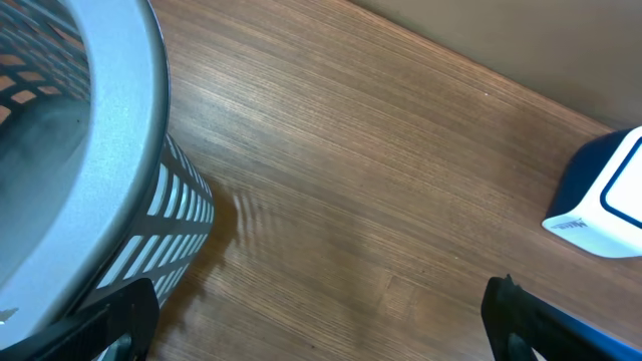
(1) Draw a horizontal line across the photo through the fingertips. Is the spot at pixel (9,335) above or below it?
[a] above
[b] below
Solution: b
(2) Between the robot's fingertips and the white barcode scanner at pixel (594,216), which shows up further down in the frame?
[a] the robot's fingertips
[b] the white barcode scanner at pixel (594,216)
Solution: a
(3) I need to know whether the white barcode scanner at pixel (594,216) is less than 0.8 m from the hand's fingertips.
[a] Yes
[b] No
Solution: a
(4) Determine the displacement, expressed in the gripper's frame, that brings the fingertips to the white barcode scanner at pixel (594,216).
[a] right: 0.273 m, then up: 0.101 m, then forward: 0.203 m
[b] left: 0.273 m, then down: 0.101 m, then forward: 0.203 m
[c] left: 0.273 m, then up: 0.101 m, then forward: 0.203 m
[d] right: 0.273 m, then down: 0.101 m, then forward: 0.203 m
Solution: d
